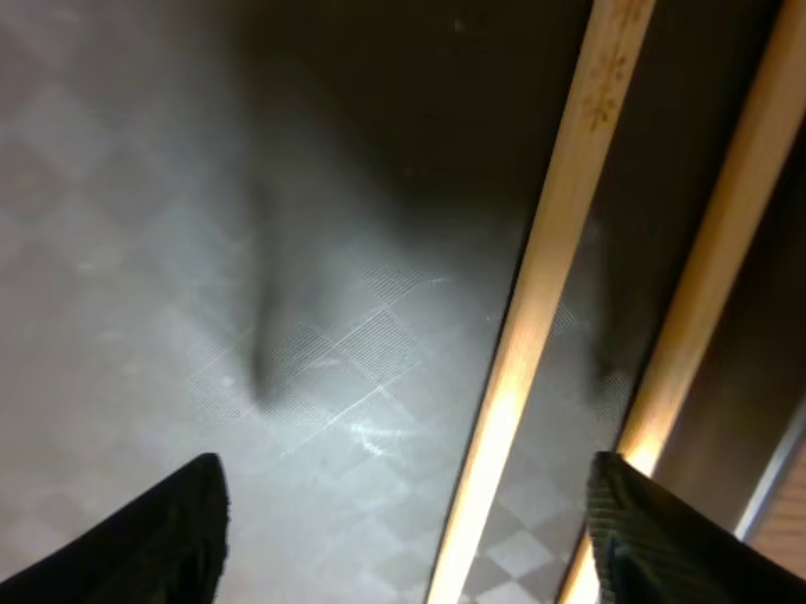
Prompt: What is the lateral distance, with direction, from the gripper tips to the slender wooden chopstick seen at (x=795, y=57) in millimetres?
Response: 58 mm right.

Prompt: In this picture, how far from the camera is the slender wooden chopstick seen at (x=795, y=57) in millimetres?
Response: About 78 mm.

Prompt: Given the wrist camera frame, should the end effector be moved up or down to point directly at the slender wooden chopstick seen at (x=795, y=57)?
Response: Up.

